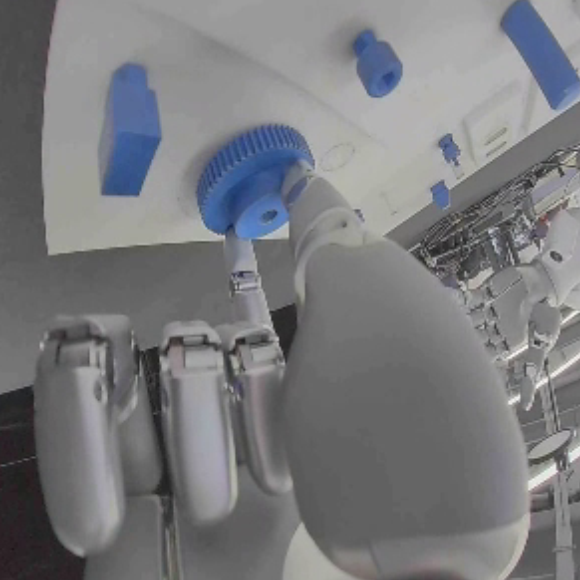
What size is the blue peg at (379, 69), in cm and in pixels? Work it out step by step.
Real size ≈ 1.8 cm
Endpoints: (361, 32), (390, 90)
Apparent size = √((390 − 361)² + (90 − 32)²) = 65 px
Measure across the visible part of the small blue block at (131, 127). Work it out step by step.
Real size ≈ 3.2 cm
Endpoints: (131, 62), (131, 196)
Apparent size = 196 − 62 = 134 px
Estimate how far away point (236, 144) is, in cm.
10.6
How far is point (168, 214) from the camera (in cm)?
12.8
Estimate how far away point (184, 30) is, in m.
0.057
